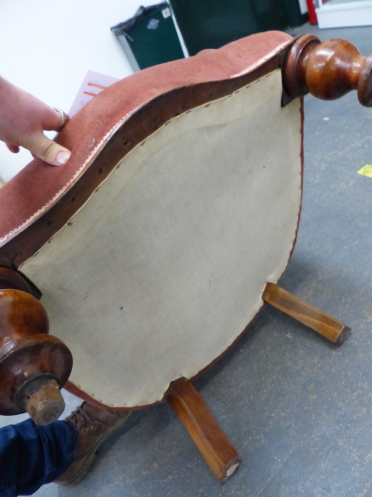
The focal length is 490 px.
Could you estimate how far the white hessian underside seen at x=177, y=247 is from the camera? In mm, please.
I'd say 710 mm.
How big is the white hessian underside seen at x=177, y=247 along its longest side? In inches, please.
I make the white hessian underside seen at x=177, y=247 about 20.5 in.
